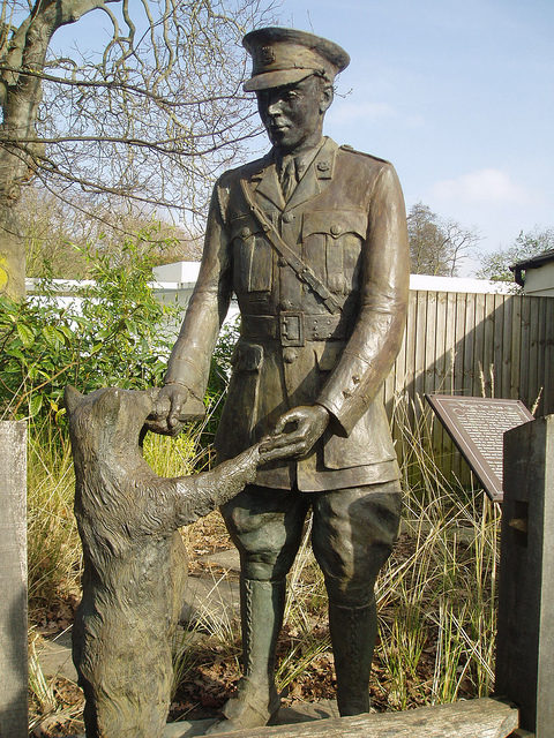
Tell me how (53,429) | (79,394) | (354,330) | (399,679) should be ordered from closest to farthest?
(79,394), (354,330), (399,679), (53,429)

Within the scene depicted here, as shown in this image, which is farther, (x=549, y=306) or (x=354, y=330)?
(x=549, y=306)

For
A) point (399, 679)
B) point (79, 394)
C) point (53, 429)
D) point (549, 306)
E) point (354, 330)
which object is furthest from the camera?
point (549, 306)

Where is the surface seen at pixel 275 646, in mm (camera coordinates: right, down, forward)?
(-6, 1004, 2625)

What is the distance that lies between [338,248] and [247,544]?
42.8 inches

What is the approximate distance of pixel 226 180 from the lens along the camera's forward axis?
2.70m

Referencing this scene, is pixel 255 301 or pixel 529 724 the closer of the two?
pixel 529 724

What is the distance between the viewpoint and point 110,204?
7.46 m

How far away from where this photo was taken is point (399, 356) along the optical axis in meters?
7.10

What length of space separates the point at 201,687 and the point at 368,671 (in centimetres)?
111

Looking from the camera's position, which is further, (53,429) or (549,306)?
(549,306)

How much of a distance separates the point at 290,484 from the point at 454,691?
1.33 m

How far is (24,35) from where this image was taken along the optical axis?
703cm

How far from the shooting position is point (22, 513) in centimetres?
193

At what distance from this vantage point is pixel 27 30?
277 inches

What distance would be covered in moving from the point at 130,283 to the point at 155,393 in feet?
11.9

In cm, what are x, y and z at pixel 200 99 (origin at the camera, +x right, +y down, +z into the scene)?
(-71, -248, 668)

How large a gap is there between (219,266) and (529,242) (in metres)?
18.3

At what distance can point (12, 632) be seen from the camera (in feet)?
6.23

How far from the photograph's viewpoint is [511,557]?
2.12m

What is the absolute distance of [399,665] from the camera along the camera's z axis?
10.1 ft

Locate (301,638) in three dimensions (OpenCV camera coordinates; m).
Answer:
(0.13, 1.37, 3.70)

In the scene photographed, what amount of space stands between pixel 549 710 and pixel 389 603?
2234 millimetres
